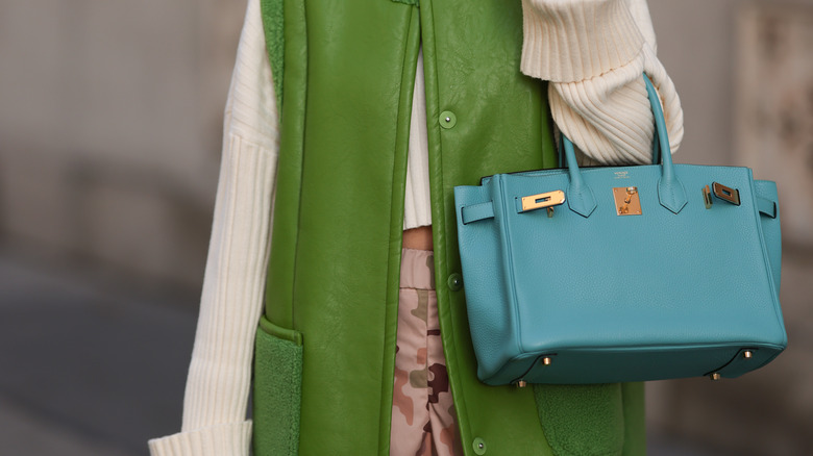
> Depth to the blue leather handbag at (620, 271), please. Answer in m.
1.285 m
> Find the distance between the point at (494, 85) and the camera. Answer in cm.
139.2 cm
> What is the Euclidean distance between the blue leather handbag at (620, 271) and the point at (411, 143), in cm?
26.8 cm
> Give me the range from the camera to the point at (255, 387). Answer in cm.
150.0 cm
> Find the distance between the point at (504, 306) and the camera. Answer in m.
1.288 m
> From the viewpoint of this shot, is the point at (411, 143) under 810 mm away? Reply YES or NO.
NO
